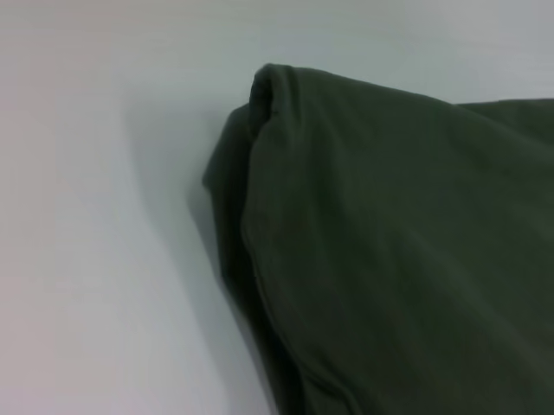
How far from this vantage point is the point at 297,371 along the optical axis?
0.217 m

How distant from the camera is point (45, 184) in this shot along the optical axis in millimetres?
233

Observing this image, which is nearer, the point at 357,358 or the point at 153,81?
the point at 357,358

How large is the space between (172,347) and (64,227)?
69mm

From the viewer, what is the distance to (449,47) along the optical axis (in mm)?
472

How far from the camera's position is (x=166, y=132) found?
28.0cm

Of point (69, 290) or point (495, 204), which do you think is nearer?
point (69, 290)

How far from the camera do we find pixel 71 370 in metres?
0.186

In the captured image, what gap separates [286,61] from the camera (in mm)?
366

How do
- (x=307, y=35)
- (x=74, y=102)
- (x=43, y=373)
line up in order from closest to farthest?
1. (x=43, y=373)
2. (x=74, y=102)
3. (x=307, y=35)

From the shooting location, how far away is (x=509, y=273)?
29.2 cm

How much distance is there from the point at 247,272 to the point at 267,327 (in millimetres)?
27

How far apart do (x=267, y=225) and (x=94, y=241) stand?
2.99 inches

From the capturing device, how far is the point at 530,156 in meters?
0.356

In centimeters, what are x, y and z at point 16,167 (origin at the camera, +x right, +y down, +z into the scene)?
(-11.2, -1.9, 23.4)

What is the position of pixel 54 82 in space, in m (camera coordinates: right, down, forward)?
(-0.112, -0.067, 0.276)

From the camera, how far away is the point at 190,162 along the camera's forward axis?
0.890 feet

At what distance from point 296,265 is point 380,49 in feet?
0.834

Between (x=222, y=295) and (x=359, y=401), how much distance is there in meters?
0.070

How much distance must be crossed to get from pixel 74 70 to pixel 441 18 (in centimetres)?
36.5

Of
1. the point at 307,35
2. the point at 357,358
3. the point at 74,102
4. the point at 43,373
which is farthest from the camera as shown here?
the point at 307,35

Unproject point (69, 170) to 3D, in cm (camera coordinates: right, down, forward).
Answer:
(-9.2, -1.8, 24.2)

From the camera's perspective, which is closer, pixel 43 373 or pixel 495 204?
pixel 43 373
